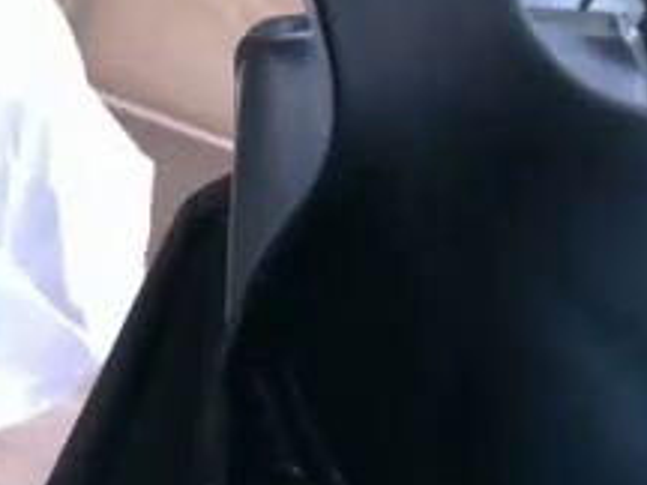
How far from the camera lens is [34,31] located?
40.7 cm

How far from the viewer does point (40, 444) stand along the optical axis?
0.660 meters

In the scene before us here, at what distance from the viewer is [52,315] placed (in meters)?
0.561

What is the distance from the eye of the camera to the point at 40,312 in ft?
1.846

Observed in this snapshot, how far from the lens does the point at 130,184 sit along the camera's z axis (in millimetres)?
511

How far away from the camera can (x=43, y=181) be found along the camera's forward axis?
53.4 centimetres
